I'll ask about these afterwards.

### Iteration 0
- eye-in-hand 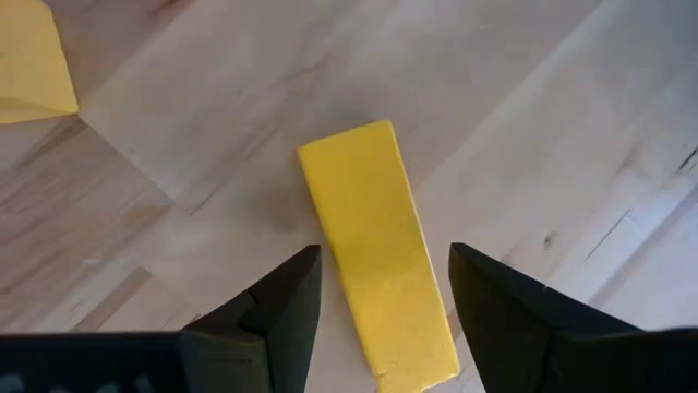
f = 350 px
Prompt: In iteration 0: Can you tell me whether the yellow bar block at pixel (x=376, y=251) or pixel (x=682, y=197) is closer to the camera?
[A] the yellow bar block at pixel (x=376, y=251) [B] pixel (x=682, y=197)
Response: [A]


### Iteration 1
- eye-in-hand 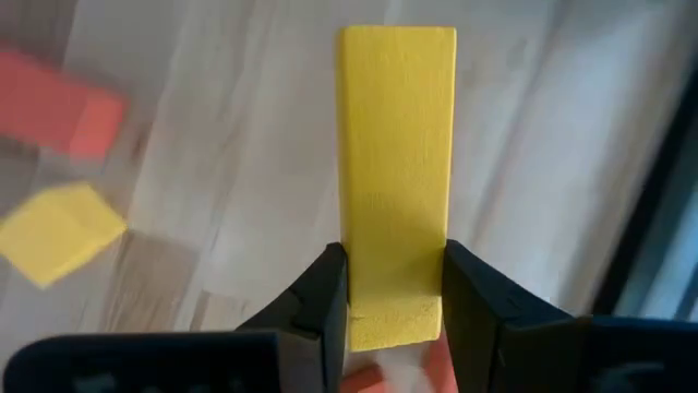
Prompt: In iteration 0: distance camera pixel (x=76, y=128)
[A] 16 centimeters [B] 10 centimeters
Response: [B]


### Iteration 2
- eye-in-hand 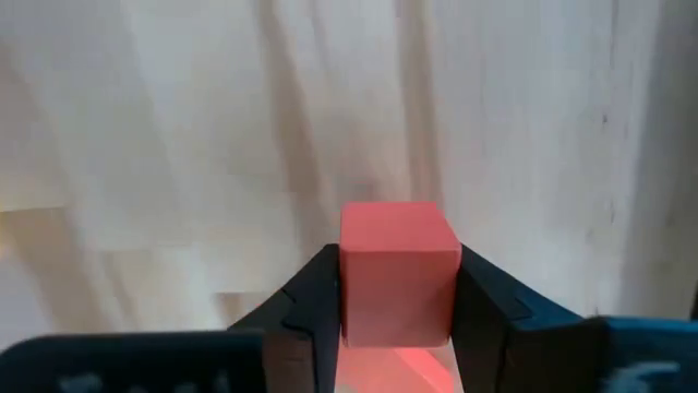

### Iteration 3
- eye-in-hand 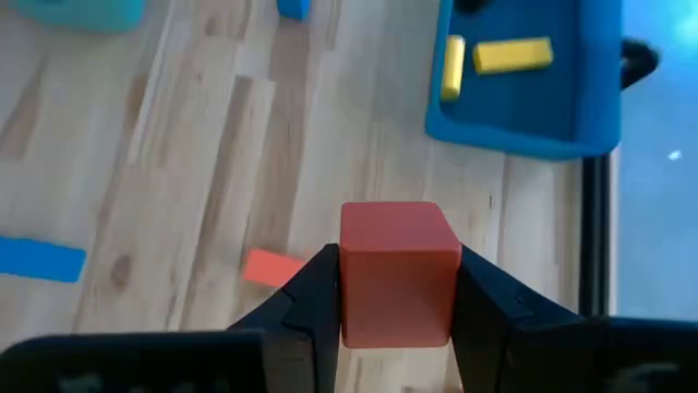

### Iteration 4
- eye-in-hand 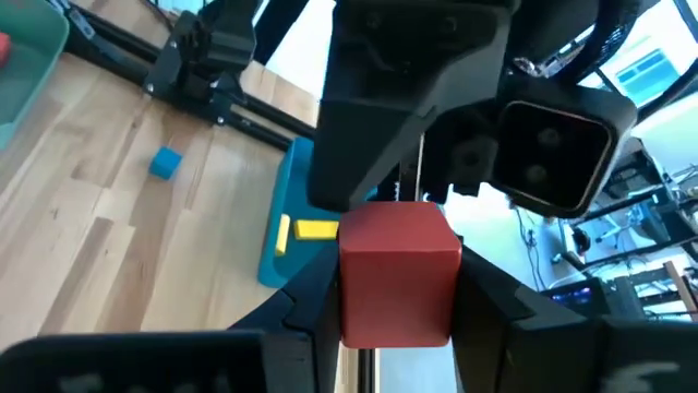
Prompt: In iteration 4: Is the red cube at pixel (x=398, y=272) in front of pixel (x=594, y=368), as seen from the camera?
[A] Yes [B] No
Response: [B]

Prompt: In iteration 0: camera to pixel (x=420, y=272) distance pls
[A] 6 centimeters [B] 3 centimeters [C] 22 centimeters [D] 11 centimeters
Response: [D]


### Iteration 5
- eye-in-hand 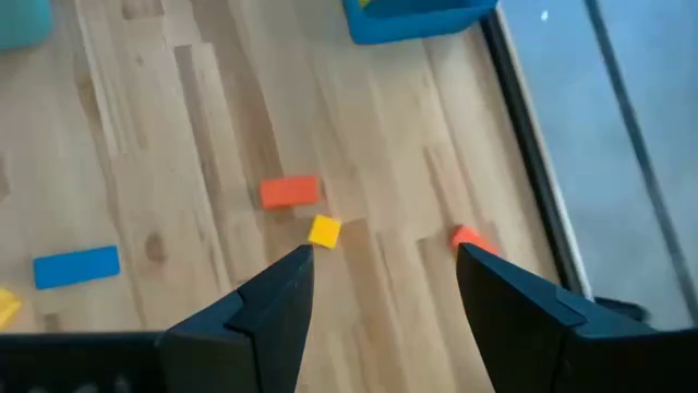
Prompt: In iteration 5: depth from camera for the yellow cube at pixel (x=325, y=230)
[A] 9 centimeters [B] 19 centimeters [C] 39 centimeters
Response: [C]

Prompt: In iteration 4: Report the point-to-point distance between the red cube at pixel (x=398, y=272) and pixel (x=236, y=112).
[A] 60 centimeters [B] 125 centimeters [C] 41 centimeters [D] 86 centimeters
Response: [A]

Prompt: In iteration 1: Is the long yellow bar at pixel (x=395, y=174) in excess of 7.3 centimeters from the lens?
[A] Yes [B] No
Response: [A]

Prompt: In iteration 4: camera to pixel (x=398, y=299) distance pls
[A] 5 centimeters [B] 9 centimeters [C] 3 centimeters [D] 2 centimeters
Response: [B]

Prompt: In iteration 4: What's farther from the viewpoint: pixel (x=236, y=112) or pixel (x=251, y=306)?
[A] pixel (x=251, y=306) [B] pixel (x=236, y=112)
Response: [B]

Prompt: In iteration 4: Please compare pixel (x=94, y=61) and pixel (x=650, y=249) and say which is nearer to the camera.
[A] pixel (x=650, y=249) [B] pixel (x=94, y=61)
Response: [B]

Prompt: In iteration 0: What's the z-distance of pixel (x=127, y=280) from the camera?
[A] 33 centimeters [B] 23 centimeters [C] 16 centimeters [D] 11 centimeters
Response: [D]

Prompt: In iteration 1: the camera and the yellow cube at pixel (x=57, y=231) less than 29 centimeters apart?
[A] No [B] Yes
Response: [B]

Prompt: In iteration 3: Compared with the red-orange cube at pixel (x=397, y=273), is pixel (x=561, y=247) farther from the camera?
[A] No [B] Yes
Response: [B]

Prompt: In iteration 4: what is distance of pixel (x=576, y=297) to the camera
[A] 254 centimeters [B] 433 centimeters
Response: [A]

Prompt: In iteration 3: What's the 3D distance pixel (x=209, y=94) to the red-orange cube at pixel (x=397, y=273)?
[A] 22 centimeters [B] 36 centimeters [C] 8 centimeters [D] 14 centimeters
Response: [B]

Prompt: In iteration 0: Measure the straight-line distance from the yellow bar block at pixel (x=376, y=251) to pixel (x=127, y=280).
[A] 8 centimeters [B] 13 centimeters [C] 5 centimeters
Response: [A]

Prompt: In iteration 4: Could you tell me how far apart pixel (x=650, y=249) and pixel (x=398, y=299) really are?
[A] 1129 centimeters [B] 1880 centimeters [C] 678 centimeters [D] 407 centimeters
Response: [D]

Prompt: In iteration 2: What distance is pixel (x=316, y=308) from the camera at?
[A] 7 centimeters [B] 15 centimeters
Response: [A]

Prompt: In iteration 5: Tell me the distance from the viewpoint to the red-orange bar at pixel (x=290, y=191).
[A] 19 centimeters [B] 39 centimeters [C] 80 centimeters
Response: [B]

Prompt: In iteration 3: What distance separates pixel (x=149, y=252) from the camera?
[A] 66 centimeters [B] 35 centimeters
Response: [B]

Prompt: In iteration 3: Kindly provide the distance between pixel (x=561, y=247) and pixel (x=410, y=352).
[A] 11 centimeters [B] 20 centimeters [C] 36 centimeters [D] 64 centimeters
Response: [B]

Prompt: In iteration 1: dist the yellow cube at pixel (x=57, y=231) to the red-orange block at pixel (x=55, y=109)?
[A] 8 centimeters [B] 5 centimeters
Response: [B]

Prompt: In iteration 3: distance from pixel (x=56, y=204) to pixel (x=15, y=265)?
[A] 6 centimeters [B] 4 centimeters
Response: [A]

